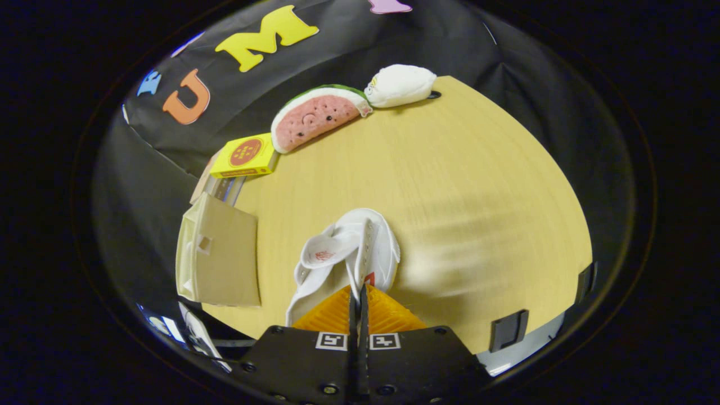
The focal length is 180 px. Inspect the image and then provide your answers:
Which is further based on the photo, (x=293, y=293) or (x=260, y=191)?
(x=260, y=191)

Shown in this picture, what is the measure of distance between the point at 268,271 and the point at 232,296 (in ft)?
0.38

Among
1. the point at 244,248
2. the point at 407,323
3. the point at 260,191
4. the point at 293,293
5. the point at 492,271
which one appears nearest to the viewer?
the point at 407,323

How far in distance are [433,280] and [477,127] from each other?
1.200 ft

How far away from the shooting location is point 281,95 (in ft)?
1.78

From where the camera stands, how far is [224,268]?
0.872ft

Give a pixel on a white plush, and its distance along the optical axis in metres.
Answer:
(400, 84), 0.337 metres

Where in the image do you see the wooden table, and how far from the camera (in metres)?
(449, 186), 0.277 metres

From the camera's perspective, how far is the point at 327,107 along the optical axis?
39.1 cm

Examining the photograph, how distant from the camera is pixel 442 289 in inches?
8.17

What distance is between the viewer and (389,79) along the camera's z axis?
0.34 meters

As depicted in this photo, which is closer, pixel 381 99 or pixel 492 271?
pixel 492 271

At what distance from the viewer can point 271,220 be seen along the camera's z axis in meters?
0.40

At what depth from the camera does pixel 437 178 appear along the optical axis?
0.29 meters

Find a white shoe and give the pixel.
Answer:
(360, 253)

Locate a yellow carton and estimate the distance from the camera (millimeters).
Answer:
[246, 156], 490 millimeters

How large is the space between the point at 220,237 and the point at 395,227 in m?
0.36

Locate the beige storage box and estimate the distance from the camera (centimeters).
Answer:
(225, 255), 28.4 centimeters

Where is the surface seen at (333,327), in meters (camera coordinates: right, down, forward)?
(-0.018, 0.080, 0.080)

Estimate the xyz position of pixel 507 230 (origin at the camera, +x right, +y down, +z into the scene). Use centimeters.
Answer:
(21.3, 4.3, 20.6)

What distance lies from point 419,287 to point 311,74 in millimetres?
806

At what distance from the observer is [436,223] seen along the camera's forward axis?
0.848ft

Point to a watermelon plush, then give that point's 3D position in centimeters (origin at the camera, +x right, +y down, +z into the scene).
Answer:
(315, 115), at (-12.8, -26.7, 40.2)
